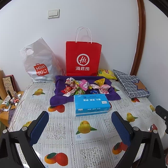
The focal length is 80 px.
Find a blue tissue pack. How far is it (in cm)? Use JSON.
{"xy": [91, 104], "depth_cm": 32.4}
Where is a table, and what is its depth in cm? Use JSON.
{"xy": [88, 142], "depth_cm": 24.6}
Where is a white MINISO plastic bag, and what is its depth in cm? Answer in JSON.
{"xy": [38, 64], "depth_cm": 43.4}
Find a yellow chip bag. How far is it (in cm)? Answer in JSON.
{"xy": [105, 73], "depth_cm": 61.7}
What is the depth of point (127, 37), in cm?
51.8
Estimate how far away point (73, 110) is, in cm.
36.6
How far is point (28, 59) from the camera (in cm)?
38.5
